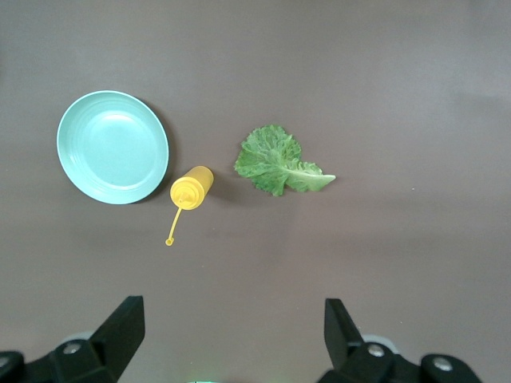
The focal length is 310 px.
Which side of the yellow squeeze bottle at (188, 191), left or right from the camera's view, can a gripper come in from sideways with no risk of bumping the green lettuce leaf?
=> Left
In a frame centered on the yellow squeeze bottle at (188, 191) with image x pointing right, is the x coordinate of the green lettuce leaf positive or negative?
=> Positive
